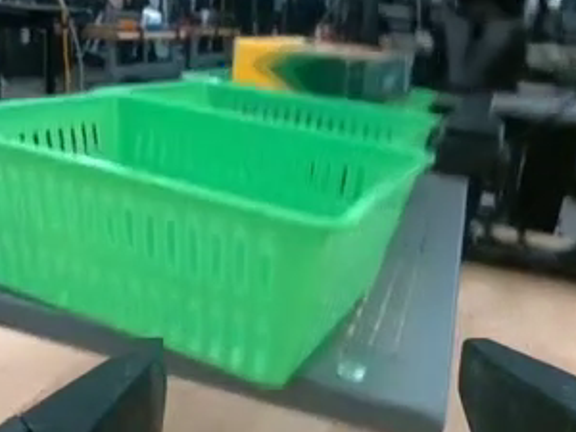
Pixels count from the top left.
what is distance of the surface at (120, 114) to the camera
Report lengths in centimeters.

28.7

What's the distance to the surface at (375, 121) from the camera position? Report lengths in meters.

0.365

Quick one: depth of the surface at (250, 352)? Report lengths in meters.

0.185

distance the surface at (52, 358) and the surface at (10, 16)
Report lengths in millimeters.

4541

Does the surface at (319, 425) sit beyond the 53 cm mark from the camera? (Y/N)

N

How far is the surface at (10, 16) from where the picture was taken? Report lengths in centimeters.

434.8

